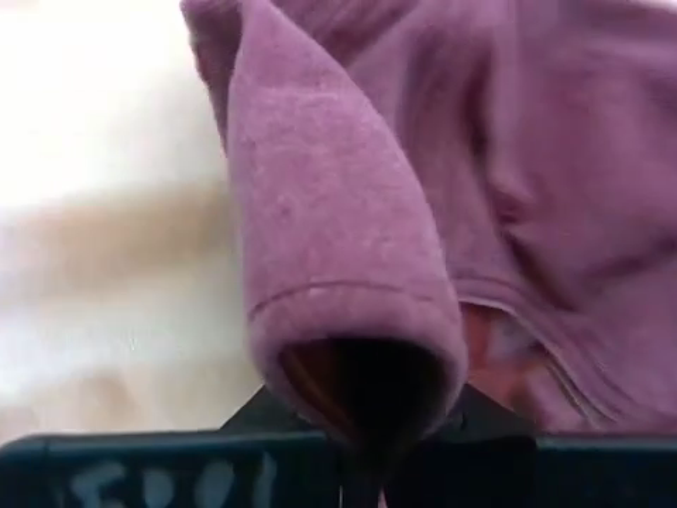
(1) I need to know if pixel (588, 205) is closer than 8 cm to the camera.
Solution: No.
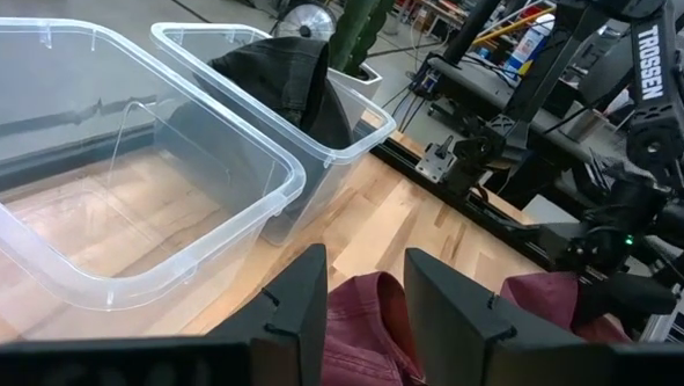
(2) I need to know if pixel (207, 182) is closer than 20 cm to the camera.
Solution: No.
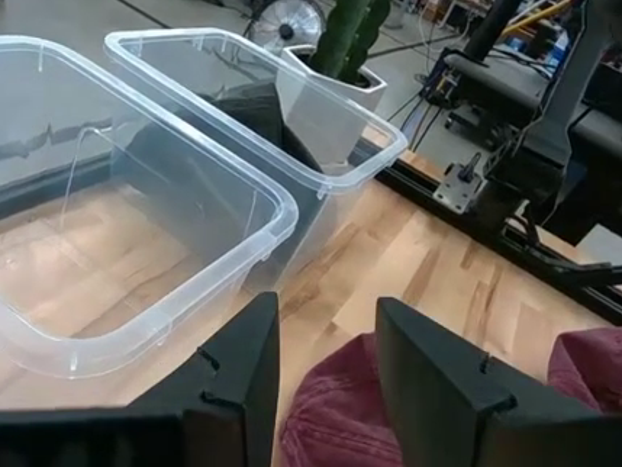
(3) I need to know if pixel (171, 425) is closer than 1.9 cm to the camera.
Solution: No.
